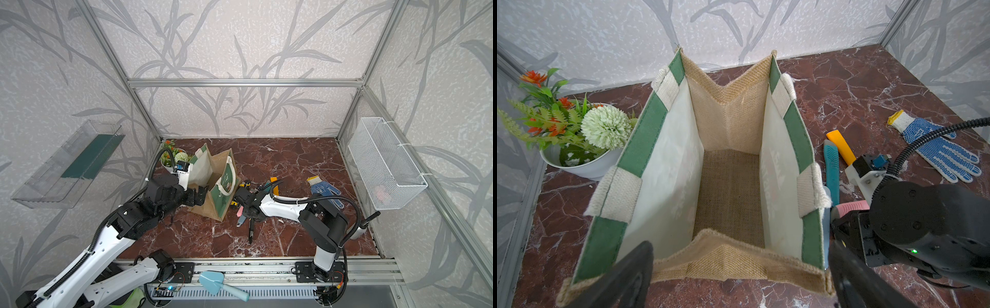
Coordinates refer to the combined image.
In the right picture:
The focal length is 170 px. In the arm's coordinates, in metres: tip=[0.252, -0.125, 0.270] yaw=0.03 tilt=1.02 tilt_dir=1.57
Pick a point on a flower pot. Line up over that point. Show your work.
Flower pot: at (585, 168)
Going straight down, the gripper lands at: (740, 253)
Error right in the picture ≈ -0.243 m
Error up in the picture ≈ 0.117 m
Picture right, in the arm's axes = (cos(yaw), sin(yaw)) = (cos(0.03), sin(0.03)) = (1.000, 0.030)
Picture up, in the arm's axes = (-sin(yaw), cos(yaw)) = (-0.030, 1.000)
Move = error right · picture right + error up · picture up = -0.243 · (1.000, 0.030) + 0.117 · (-0.030, 1.000) = (-0.247, 0.110) m
Target = tip + move = (0.252, -0.125) + (-0.247, 0.110) = (0.005, -0.015) m
Distance to move = √((-0.247)² + 0.110²) = 0.270 m
Lined up before the move (within 0.02 m)? 0.270 ≥ 0.02, so no
